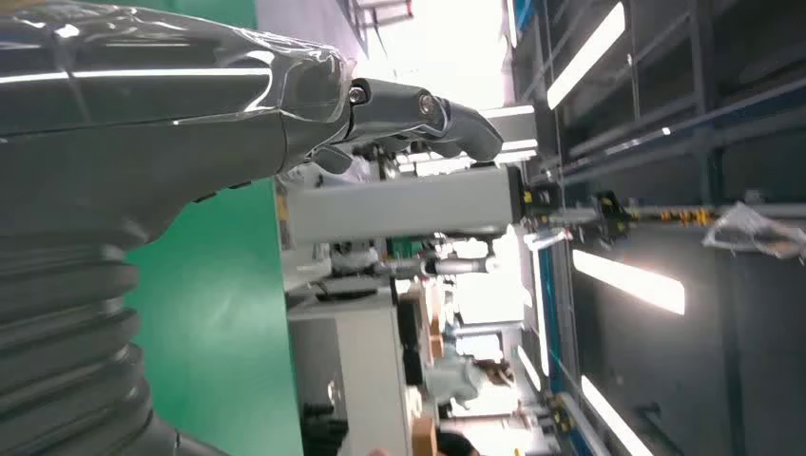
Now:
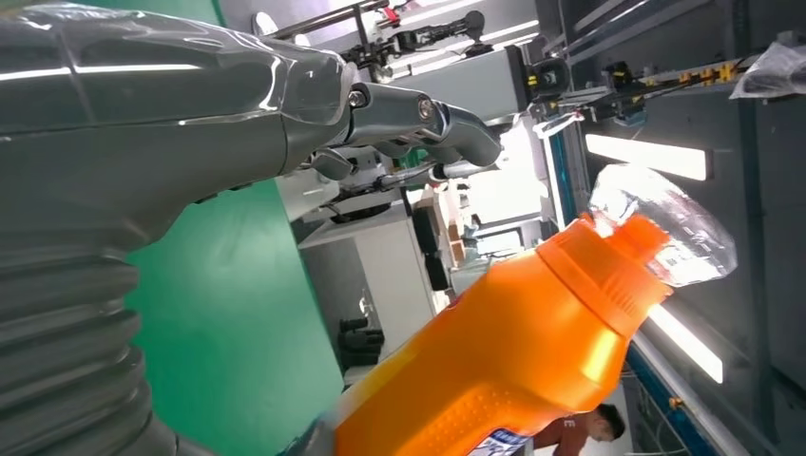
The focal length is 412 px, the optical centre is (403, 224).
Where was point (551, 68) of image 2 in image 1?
[546, 189]
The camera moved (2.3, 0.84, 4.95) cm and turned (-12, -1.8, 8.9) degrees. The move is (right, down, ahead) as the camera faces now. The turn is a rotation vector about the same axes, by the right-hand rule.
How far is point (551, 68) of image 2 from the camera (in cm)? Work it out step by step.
Same point in image 1: (546, 189)
Lens distortion: small
Without the rotation = (546, 189) rotated by (12, 1.8, -8.9) degrees = (553, 74)
Disparity in y = 74 − 68 = 6 px, too small to triangulate
Estimated depth ≈ 149.5 cm
